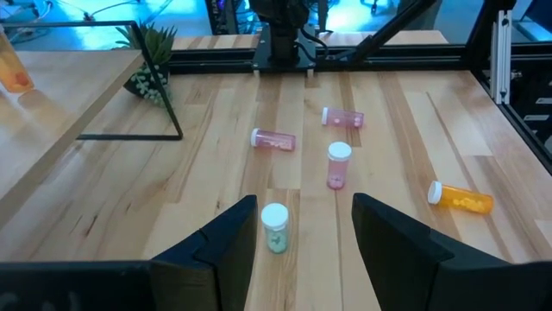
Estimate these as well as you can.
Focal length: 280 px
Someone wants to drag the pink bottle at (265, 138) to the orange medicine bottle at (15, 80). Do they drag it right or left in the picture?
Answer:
left
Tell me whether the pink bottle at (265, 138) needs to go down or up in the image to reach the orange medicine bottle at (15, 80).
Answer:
up
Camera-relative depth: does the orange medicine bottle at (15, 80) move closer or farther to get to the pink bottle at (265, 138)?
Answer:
farther
